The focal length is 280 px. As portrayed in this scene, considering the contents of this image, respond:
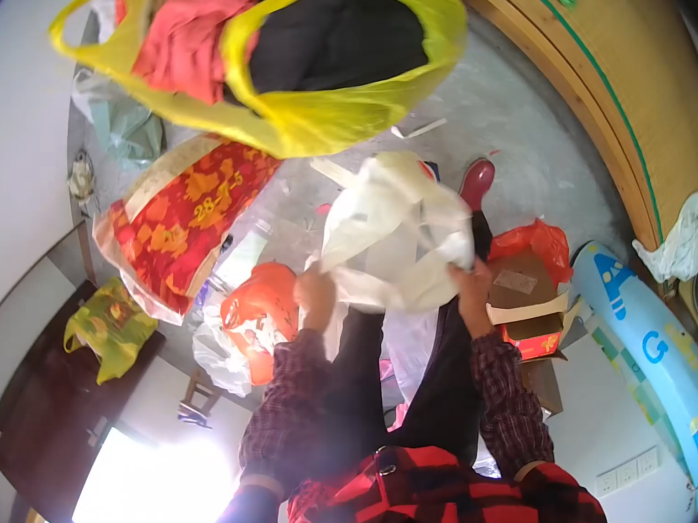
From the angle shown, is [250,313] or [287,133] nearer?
[287,133]

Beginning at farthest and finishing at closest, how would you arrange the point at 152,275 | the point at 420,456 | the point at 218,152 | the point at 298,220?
1. the point at 298,220
2. the point at 218,152
3. the point at 152,275
4. the point at 420,456

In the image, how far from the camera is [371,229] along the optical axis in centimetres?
52.3

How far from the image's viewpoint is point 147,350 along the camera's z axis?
4.662 feet

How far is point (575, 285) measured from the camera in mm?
822

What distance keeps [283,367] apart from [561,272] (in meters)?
0.866

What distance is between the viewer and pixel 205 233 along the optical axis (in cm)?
63.0

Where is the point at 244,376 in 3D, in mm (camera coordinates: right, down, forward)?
(-538, 593, 1298)

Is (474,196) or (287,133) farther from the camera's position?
(474,196)

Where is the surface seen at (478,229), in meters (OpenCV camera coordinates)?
(0.322, -0.082, 0.646)

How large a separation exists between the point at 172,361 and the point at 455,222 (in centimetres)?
212.8

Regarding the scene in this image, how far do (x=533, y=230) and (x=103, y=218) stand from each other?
115.4 centimetres

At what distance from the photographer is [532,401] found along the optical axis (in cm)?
31.4

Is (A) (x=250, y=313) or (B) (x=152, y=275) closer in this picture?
(B) (x=152, y=275)

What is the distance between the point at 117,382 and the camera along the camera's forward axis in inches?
48.14

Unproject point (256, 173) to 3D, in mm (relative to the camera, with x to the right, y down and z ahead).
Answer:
(-254, -245, 725)

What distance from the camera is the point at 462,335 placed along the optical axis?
0.493 m

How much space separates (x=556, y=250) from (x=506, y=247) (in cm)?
18.1

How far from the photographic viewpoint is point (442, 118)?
67.4 centimetres

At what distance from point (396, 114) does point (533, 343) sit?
25.96 inches

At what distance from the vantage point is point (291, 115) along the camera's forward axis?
0.679 ft

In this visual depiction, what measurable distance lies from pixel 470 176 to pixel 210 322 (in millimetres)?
1362

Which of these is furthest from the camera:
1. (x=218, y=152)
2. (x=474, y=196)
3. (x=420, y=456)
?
(x=474, y=196)
